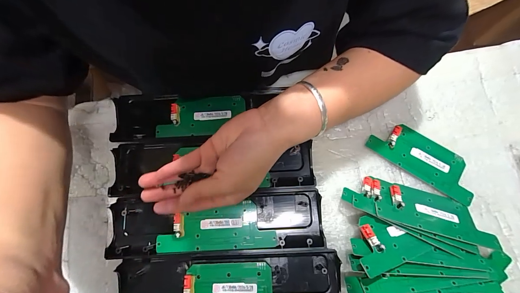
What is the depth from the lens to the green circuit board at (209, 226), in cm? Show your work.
Edge pixels: (156, 238), (276, 232)
Real span parallel to the image plane ~ 14.2 cm
Span in pixels = sqrt((276 - 156)**2 + (238 - 232)**2) = 120 px
Focal length ~ 240 px
Distance = focal length * real span / span in pixels = 240 * 14.2 / 120 = 28.4 cm
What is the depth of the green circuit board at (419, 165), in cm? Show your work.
Edge pixels: (369, 135), (473, 197)
Real span parallel to the image plane ~ 15.2 cm
Span in pixels = sqrt((473 - 369)**2 + (197 - 135)**2) = 121 px
Distance = focal length * real span / span in pixels = 240 * 15.2 / 121 = 30.1 cm
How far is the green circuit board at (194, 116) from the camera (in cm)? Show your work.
Edge pixels: (155, 136), (244, 100)
Real span parallel to the image plane ~ 12.6 cm
Span in pixels = sqrt((244 - 155)**2 + (136 - 100)**2) = 96 px
Distance = focal length * real span / span in pixels = 240 * 12.6 / 96 = 31.5 cm
